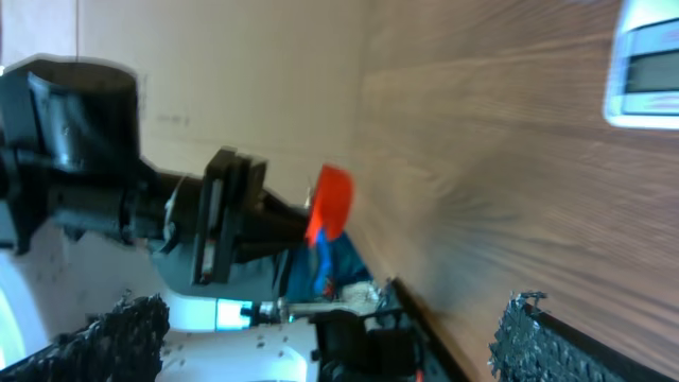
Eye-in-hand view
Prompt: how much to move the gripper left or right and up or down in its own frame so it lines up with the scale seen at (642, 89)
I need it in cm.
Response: right 19.6, up 3.8

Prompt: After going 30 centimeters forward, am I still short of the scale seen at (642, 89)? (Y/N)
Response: N.

